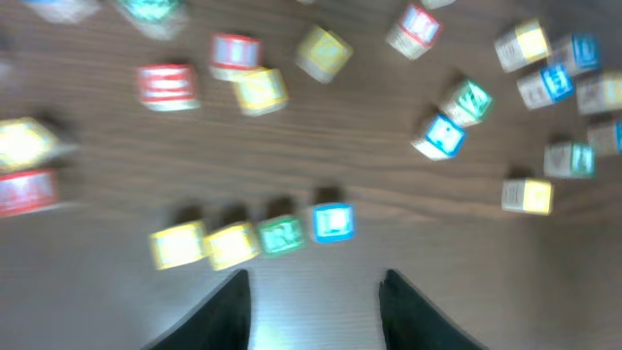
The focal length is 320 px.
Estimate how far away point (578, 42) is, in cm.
32.6
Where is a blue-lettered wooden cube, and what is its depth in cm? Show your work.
Pixel: (545, 87)
Edge pixels: (539, 71), (553, 103)
Apparent size = √((553 − 539)² + (103 − 71)²) = 35 px
Real size ≈ 3.6 cm
Depth = focal length × real size ÷ apparent size = 320 × 3.6 ÷ 35 = 32.9 cm
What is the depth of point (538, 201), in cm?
31.3
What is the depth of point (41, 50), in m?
0.267
